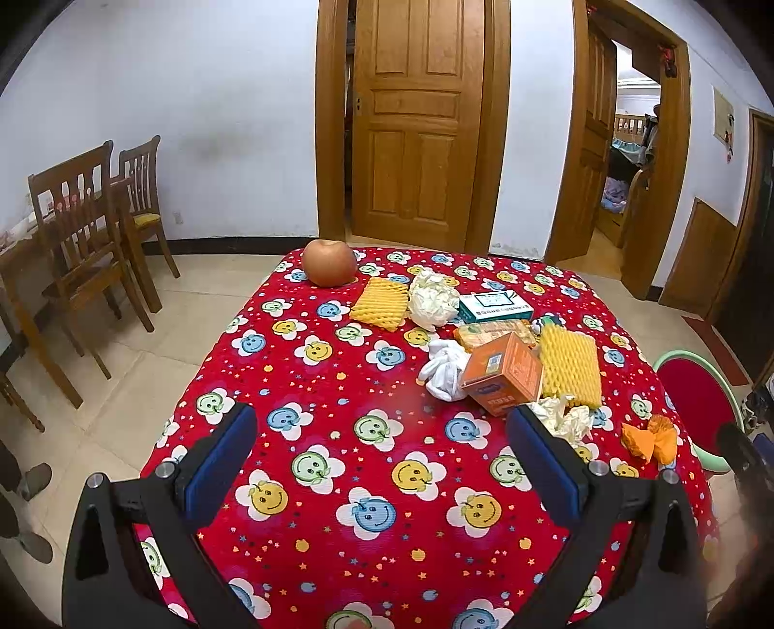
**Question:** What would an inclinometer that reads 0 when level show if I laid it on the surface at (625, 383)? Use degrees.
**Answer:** approximately 0 degrees

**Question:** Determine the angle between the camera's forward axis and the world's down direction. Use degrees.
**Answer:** approximately 55 degrees

